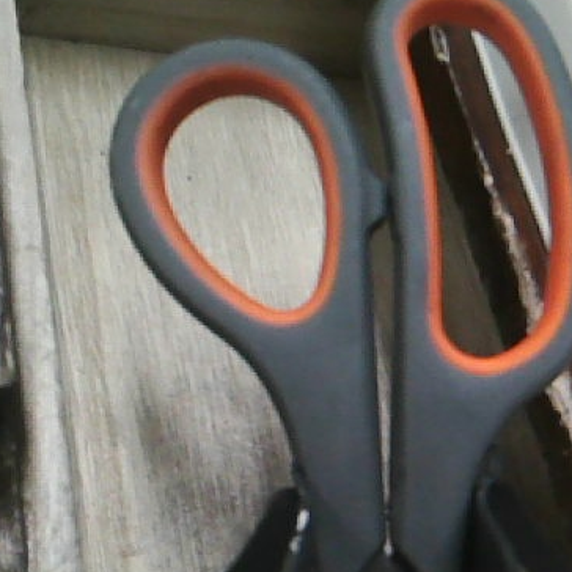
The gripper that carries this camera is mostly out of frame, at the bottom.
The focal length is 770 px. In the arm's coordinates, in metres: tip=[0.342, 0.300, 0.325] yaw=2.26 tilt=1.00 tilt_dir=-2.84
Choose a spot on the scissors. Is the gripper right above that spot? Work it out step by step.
Scissors: at (360, 291)
Where the gripper would land: (384, 546)
Offset right in the image ~ -0.014 m
Offset up in the image ~ 0.031 m
Image right, in the arm's axes = (cos(yaw), sin(yaw)) = (cos(2.26), sin(2.26)) = (-0.636, 0.772)
Image up, in the arm's axes = (-sin(yaw), cos(yaw)) = (-0.772, -0.636)
Move = offset right * image right + offset up * image up = -0.014 * (-0.636, 0.772) + 0.031 * (-0.772, -0.636) = (-0.015, -0.031) m
Goal = tip + move = (0.342, 0.300) + (-0.015, -0.031) = (0.327, 0.269) m
Length of the move = sqrt((-0.015)**2 + (-0.031)**2) = 0.034 m
Lined up (within 0.02 m)? 0.034 >= 0.02, so no
